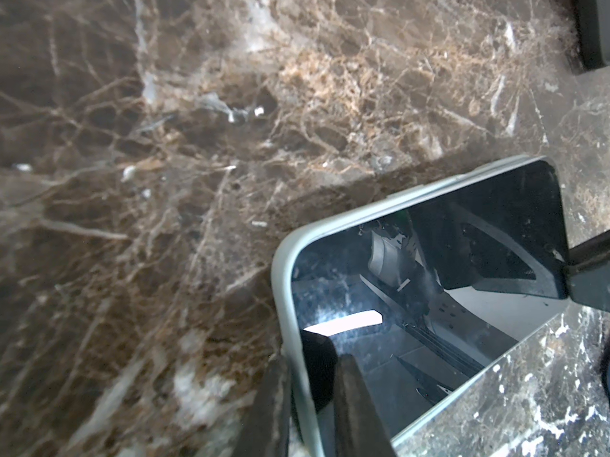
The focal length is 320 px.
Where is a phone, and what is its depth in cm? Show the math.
Position in the image: (420, 281)
Edge pixels: (389, 196), (460, 393)
Span in the image = √((460 - 389)² + (393 - 196)²) = 209 px
Real span ≈ 7.7 cm
Distance = focal length × real span / span in the image = 320 × 7.7 / 209 = 11.8 cm
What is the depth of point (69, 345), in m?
0.074
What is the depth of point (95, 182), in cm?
7.8
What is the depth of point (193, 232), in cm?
8.9
